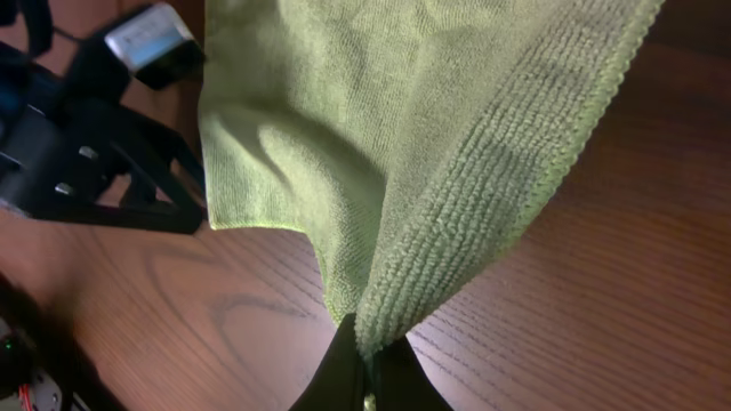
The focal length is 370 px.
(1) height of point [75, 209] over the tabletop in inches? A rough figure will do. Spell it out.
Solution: Four inches
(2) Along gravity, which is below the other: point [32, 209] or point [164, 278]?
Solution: Point [164, 278]
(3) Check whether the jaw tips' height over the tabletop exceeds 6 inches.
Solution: No
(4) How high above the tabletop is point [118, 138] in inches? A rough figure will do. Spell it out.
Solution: Three inches
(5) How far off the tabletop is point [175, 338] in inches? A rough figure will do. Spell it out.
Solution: Zero inches
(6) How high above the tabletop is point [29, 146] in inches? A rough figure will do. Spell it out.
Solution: Four inches
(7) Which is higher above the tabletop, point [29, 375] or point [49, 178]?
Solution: Point [49, 178]
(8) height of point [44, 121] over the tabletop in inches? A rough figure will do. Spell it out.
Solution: Four inches
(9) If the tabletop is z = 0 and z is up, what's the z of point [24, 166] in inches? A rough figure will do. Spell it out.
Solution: Five inches
